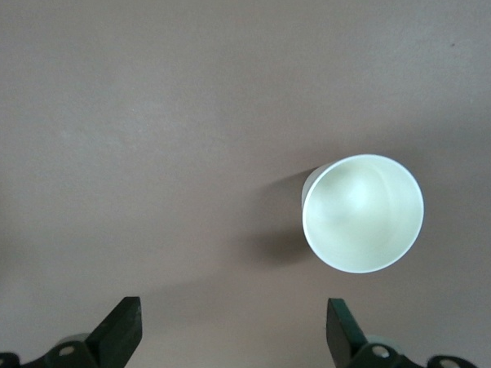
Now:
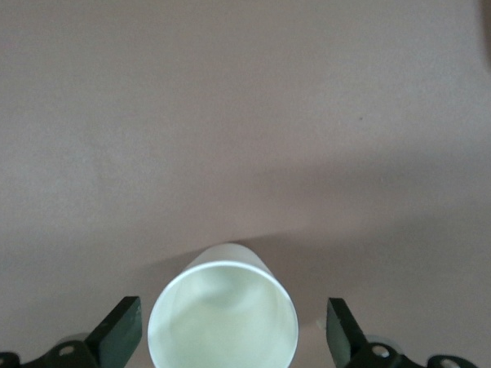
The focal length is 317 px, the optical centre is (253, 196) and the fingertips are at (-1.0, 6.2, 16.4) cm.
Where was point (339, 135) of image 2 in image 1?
[430, 61]
